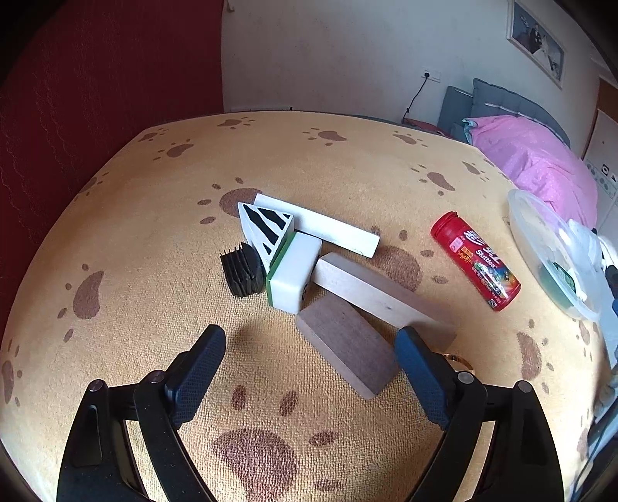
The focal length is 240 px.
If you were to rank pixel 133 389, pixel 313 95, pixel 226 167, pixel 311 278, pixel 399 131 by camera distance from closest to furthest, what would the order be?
pixel 133 389, pixel 311 278, pixel 226 167, pixel 399 131, pixel 313 95

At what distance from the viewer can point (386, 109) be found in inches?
51.74

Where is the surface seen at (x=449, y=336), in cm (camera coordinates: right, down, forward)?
(7.5, 4.0, 10.8)

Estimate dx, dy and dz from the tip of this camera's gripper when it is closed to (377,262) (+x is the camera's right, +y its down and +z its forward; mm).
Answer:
(49, -35, 35)

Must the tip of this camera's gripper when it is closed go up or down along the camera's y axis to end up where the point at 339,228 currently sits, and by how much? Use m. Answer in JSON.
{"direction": "up", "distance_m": 0.056}

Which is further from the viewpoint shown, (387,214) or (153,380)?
(387,214)

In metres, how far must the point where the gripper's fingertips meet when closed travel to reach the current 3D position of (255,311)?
0.032

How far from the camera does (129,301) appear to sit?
0.413ft

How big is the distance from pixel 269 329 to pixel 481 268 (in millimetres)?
155

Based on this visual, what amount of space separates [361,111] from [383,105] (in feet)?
0.542

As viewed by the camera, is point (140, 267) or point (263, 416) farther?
point (140, 267)

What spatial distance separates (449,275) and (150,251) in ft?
0.766

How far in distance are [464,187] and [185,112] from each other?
2.761 feet

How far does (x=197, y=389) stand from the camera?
0.074 metres

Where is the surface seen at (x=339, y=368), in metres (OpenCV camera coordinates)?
(0.015, 0.053, 0.110)

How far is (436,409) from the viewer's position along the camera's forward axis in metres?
0.061

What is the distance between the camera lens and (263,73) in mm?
1092

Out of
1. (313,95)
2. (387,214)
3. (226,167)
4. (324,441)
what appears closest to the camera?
(324,441)

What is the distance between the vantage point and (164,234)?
0.166 meters

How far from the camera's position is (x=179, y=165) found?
237 millimetres

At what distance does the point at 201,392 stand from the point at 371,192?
215mm

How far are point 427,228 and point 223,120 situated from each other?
1.201 feet

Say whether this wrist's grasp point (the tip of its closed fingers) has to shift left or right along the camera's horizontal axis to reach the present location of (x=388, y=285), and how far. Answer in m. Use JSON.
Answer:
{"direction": "right", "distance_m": 0.045}

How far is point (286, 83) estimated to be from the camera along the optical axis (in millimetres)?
1165

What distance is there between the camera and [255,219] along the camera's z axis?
14.1 centimetres

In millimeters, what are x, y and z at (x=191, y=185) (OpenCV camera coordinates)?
(-120, -78, 211)

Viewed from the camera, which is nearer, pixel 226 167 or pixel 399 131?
pixel 226 167
